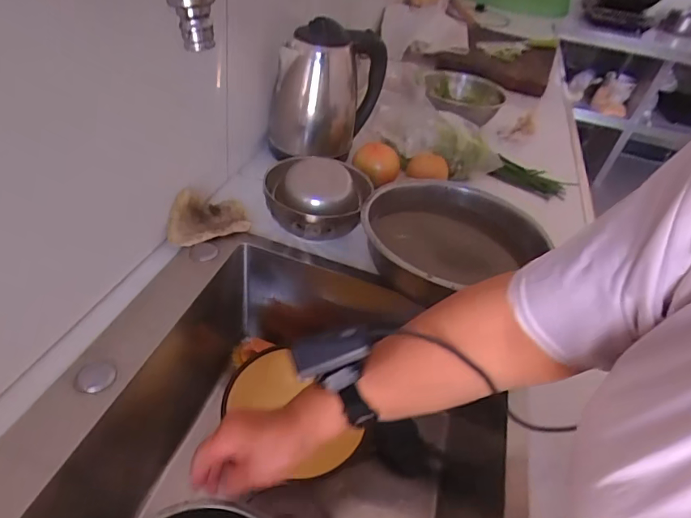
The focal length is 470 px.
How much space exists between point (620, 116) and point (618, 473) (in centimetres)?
234.6

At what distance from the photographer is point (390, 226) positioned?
2.247 ft

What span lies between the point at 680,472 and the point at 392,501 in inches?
25.99

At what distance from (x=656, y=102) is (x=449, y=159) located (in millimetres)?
1927

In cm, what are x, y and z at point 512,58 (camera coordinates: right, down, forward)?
(45.6, -55.4, 132.4)

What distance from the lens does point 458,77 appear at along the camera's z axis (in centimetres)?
102.6

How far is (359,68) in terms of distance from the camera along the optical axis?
80.9cm

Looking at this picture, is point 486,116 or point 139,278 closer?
point 139,278

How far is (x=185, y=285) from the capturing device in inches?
21.63

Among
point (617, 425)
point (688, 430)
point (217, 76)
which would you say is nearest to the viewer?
point (688, 430)

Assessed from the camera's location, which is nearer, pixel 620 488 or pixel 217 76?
pixel 620 488

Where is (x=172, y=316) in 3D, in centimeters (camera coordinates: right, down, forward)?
(-19.6, 6.5, 51.4)

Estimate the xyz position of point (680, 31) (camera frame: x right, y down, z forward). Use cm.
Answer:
(140.2, -96.0, 207.0)

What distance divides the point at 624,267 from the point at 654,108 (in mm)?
2371

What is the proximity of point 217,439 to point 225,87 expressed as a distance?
622 mm

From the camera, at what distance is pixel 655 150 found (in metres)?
2.400

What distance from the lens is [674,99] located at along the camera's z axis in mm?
2219

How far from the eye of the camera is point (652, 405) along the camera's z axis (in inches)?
9.52

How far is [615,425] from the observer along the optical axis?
25.5 cm

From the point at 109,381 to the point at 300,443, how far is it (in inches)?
7.96

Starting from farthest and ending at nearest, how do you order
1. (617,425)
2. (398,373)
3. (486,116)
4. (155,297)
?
(486,116) → (155,297) → (398,373) → (617,425)

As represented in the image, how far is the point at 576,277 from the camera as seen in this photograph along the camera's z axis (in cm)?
30.8

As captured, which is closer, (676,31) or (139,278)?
(139,278)
